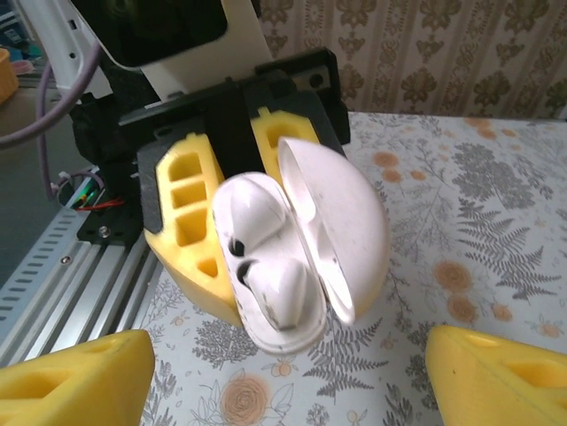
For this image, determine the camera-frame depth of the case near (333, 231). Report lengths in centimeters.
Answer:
7.2 cm.
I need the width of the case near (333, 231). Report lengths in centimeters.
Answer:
4.0 cm.
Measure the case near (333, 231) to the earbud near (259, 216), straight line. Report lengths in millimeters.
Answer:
21 mm.
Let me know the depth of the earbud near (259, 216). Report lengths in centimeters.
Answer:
8.5 cm.
